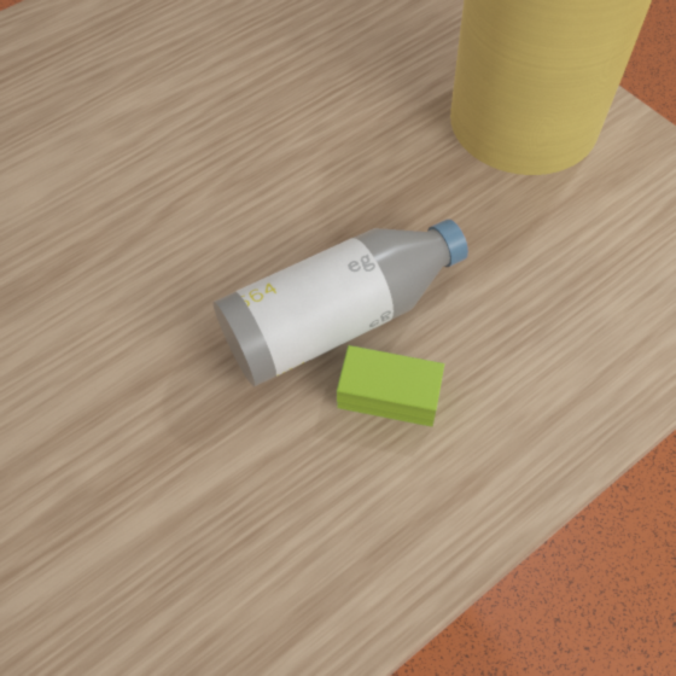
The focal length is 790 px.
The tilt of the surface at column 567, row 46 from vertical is 0 deg.
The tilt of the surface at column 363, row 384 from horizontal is 0 deg.
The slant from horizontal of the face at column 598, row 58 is 89 deg.
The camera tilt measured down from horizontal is 60 deg.
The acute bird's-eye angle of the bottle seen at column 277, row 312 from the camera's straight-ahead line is 63 deg.
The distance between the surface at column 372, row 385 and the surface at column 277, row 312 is 7cm.
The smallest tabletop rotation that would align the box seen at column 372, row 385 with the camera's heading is 75 deg.
